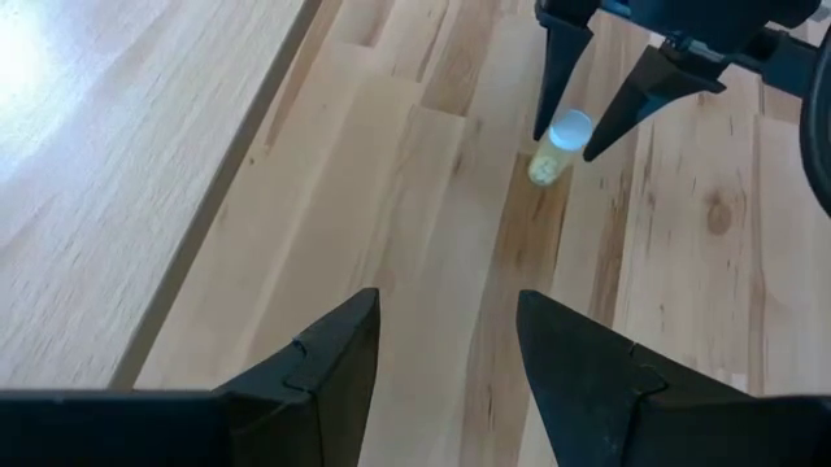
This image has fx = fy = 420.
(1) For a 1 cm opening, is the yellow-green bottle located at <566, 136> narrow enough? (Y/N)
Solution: N
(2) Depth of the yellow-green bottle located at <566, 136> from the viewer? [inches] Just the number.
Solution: 10.3
